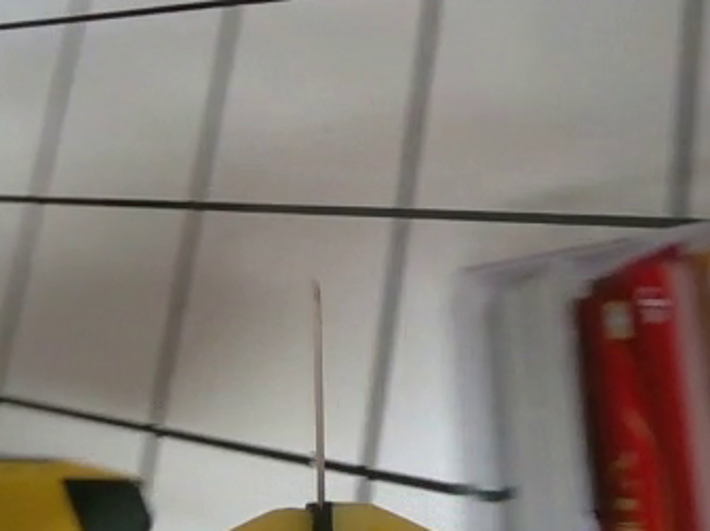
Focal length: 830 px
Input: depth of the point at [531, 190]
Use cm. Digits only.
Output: 31.0
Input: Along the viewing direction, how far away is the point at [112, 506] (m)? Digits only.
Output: 0.224
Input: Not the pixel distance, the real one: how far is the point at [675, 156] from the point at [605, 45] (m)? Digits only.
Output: 0.051
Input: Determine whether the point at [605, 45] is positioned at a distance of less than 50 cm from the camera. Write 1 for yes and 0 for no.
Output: 1
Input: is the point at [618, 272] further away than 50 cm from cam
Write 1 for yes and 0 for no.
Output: 0
